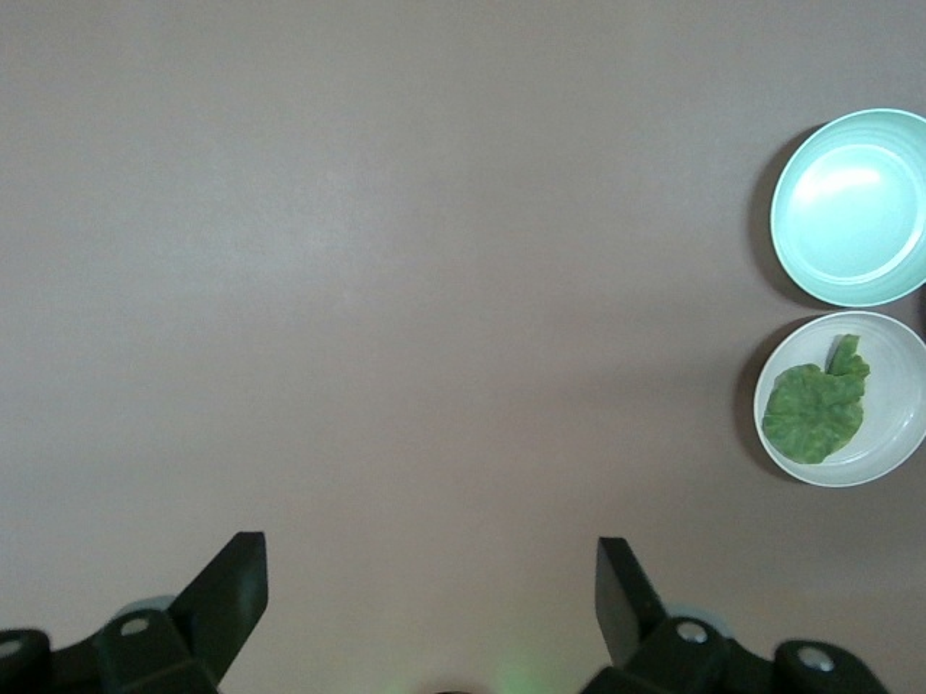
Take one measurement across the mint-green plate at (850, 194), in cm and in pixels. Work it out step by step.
Physical size ~ 19.3 cm
Edges: (848, 114), (848, 305)
Size in pixels = 305 - 114 = 191 px
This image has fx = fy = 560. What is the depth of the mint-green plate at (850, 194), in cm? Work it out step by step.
Depth = focal length * physical size / size in pixels = 560 * 19.3 / 191 = 56.6 cm
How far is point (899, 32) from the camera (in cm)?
56.6
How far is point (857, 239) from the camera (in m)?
0.59
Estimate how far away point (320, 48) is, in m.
0.58
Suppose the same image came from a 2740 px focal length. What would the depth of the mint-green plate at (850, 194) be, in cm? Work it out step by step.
Depth = focal length * physical size / size in pixels = 2740 * 19.3 / 191 = 276.9 cm
